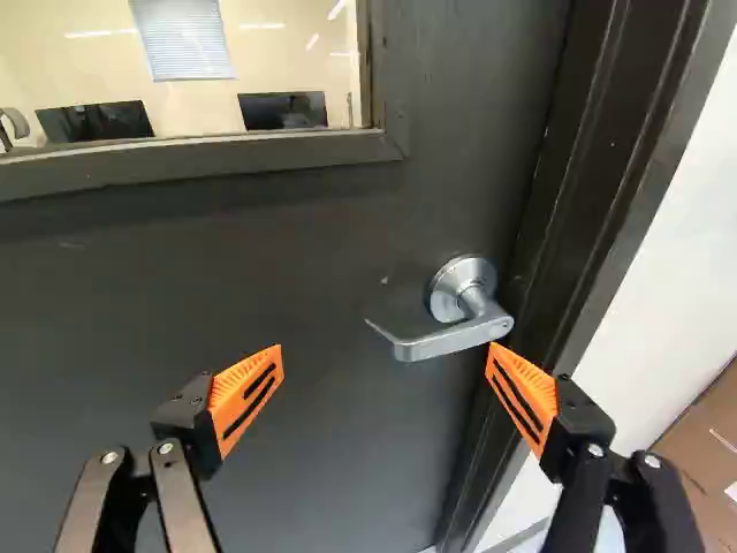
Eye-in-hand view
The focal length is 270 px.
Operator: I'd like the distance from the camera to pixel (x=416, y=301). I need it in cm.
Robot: 30.4 centimetres
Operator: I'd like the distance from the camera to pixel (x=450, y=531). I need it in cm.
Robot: 70.2 centimetres
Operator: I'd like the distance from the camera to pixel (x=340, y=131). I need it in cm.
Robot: 19.2 centimetres
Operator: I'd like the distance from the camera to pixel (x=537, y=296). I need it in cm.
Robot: 29.7 centimetres
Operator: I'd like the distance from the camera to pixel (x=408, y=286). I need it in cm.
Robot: 29.0 centimetres
